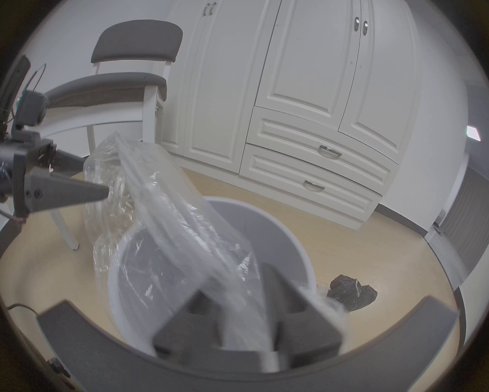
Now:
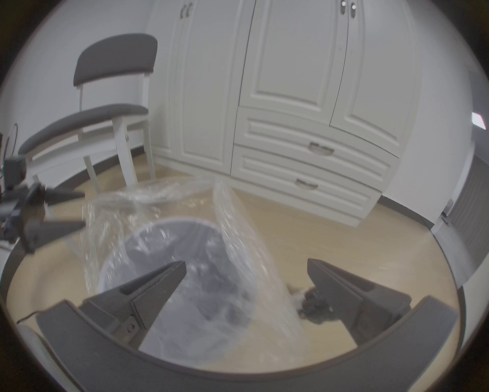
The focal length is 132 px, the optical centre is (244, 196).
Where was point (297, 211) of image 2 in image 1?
[302, 212]
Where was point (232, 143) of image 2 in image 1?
[244, 141]
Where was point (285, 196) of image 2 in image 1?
[292, 197]
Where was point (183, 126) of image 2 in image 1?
[194, 122]
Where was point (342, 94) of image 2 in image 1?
[351, 103]
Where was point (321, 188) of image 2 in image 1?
[327, 190]
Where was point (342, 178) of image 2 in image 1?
[346, 181]
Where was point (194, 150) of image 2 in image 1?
[203, 146]
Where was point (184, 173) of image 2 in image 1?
[189, 170]
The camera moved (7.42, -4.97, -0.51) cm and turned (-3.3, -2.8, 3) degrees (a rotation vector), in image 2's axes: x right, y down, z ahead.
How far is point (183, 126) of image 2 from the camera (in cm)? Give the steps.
In image 1: (194, 122)
Lens distortion: too large to triangulate
Depth ≈ 67.0 cm
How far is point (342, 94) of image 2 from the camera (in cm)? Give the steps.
In image 1: (351, 103)
Lens distortion: too large to triangulate
Depth ≈ 35.7 cm
